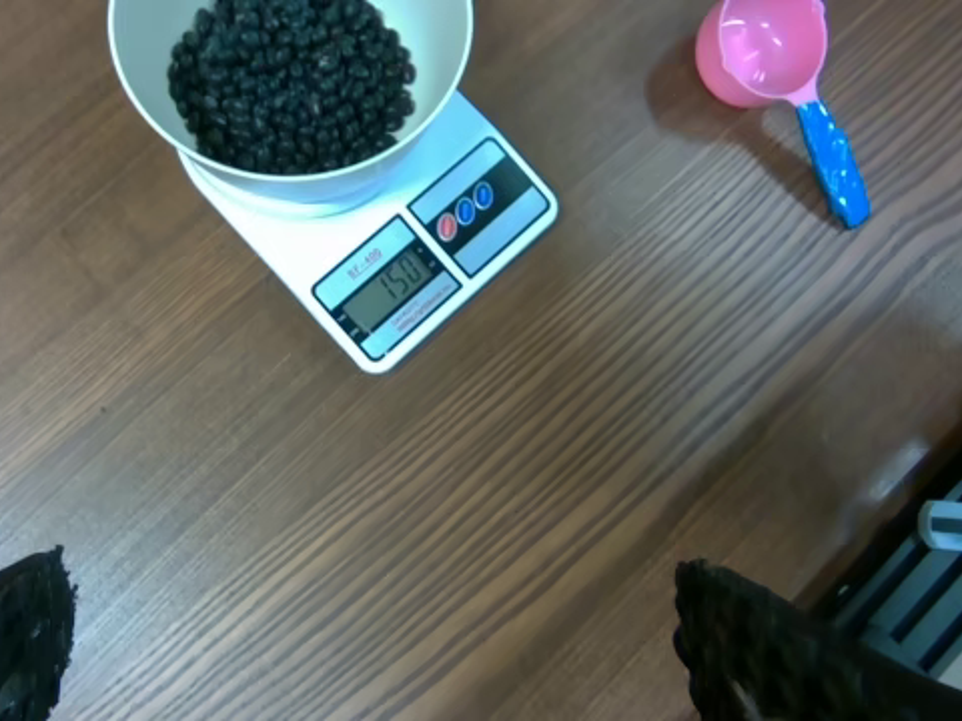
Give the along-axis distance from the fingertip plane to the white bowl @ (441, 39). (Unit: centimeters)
About 29.7 cm along the axis.
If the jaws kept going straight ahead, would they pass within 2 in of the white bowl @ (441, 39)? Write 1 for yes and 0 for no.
0
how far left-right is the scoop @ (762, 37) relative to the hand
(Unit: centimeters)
Probably 22.2 cm to the right.
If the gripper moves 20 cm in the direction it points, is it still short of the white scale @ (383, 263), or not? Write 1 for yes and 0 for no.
1
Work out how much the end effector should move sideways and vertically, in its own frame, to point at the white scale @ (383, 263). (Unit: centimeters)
It's 0.3 cm to the left and 3.8 cm down.
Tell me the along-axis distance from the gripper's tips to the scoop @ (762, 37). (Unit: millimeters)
Estimated 361 mm.
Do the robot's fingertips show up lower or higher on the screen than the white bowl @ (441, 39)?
The robot's fingertips are lower in the 2D image.
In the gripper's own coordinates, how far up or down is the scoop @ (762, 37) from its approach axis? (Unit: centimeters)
In the gripper's own frame, the vertical correction needed to align with the scoop @ (762, 37) is 7.7 cm up.
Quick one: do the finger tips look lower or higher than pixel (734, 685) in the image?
In the image, the finger tips appear higher than pixel (734, 685).
